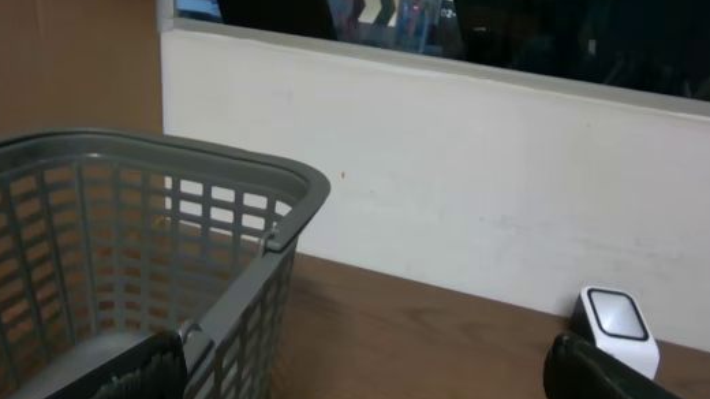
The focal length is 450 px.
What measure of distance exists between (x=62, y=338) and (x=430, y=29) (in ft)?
2.149

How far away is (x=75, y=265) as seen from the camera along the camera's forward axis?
1.590 ft

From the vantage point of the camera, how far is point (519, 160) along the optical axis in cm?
68.9

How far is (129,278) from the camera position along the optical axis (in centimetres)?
51.1

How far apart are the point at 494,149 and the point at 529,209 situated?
113mm

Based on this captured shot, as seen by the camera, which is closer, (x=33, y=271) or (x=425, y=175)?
(x=33, y=271)

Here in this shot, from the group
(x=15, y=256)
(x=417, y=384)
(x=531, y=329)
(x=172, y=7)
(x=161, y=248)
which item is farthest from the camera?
(x=172, y=7)

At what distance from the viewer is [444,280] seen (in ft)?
2.559

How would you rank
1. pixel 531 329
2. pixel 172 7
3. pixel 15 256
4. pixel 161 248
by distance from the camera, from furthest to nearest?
pixel 172 7 → pixel 531 329 → pixel 161 248 → pixel 15 256

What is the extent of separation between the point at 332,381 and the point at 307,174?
0.276 m

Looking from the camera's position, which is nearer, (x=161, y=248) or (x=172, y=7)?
(x=161, y=248)

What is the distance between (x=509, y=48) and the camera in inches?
27.13

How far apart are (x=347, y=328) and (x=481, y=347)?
196mm

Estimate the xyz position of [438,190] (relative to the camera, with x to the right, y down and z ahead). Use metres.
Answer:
(0.140, -0.015, 0.735)

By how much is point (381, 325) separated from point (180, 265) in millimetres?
303

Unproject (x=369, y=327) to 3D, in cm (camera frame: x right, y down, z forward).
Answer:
(2.1, 18.8, 65.1)

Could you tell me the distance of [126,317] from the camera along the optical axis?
53.5cm

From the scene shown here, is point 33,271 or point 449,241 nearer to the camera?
point 33,271

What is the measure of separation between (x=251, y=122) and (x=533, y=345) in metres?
0.587

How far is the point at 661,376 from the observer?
628mm

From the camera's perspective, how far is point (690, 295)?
68.2cm

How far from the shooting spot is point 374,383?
551mm

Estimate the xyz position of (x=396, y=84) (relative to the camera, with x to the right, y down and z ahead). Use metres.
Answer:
(0.066, -0.183, 0.702)
